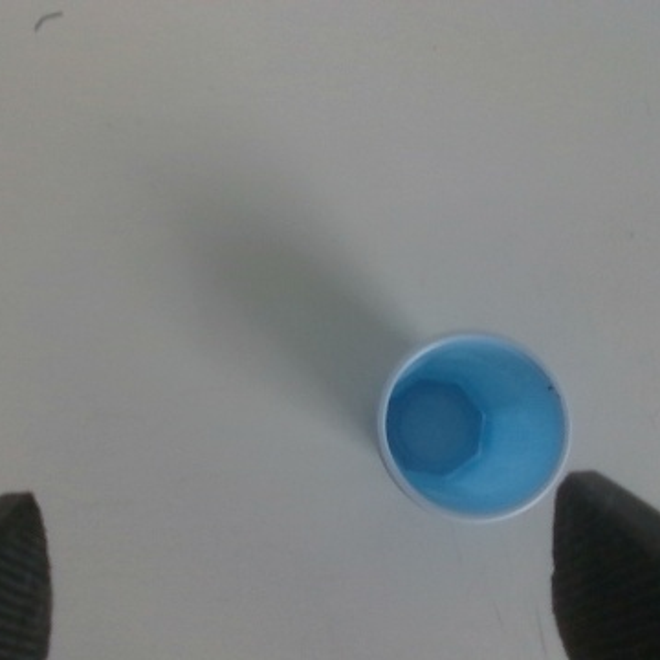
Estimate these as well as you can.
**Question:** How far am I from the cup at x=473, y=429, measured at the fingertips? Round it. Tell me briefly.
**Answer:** From the end effector fingertips to the cup at x=473, y=429 it is 28 centimetres.

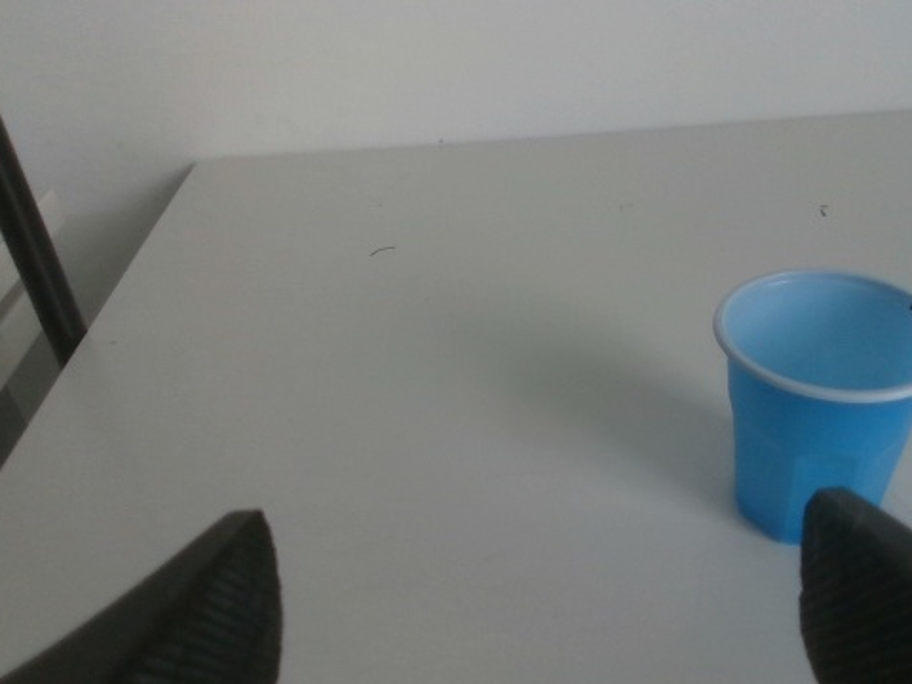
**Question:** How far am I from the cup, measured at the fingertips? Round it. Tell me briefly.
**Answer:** From the end effector fingertips to the cup it is 23 centimetres.

